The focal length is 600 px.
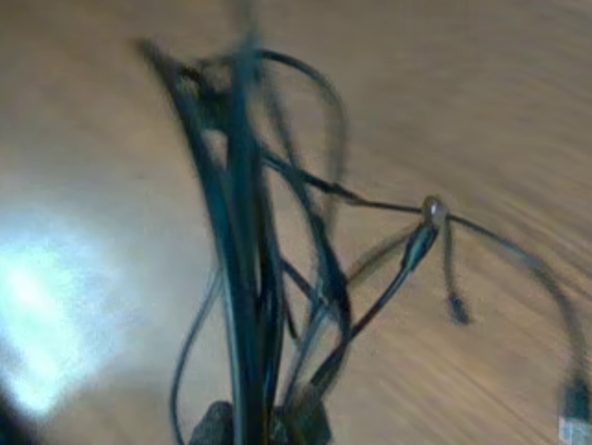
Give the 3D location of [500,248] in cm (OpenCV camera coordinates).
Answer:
(12.6, 1.6, 37.9)

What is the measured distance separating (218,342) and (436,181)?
18.8 centimetres

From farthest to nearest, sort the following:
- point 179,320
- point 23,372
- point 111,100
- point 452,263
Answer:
1. point 111,100
2. point 23,372
3. point 179,320
4. point 452,263

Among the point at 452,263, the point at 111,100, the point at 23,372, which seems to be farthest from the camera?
the point at 111,100

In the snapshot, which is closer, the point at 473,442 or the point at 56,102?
the point at 473,442

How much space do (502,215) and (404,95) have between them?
0.356 feet

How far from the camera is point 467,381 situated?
367 mm

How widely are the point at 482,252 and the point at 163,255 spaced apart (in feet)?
0.766

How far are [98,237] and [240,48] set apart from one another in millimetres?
194

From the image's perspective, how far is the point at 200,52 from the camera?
49.9 cm

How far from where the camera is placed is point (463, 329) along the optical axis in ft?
1.229

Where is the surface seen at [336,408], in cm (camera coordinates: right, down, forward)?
(2.5, 11.9, 38.8)

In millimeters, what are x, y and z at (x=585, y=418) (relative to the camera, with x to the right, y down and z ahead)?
(159, 108, 342)

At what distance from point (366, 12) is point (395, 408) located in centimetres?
28.5

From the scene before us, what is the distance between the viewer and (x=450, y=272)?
38.6 cm

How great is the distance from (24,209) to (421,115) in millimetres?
353

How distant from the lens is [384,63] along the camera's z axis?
438mm

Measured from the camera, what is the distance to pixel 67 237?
0.499m

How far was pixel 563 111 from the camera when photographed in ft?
1.268

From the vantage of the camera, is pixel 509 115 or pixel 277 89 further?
pixel 277 89

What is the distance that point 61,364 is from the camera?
0.469 metres

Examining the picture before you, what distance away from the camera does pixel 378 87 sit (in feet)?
1.425

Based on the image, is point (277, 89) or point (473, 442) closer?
point (473, 442)
